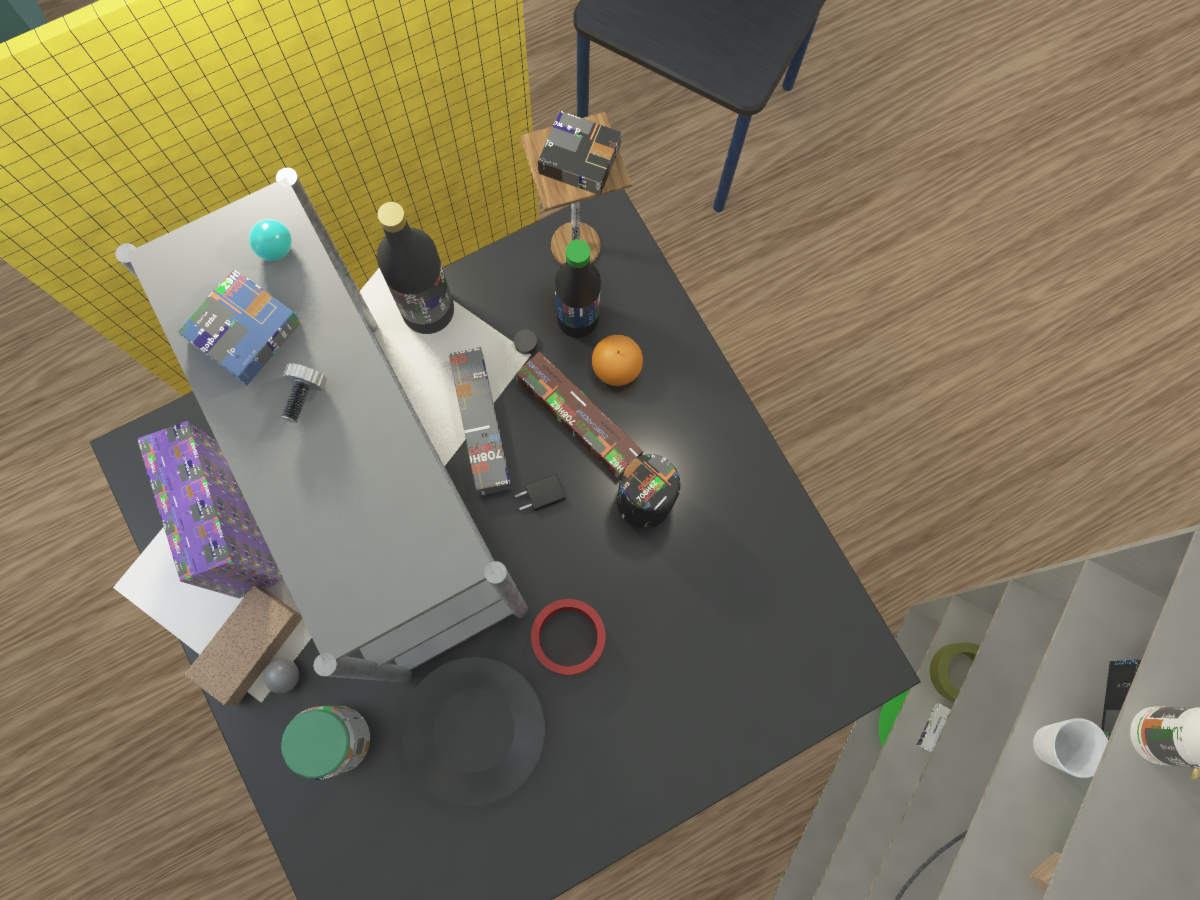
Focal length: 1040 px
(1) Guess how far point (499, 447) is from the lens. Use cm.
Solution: about 140 cm
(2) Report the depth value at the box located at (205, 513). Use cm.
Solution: about 119 cm
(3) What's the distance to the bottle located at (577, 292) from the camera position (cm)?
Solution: about 133 cm
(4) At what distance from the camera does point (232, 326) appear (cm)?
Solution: about 98 cm
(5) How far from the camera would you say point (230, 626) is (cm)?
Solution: about 132 cm
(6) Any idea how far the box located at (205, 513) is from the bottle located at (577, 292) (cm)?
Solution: about 53 cm
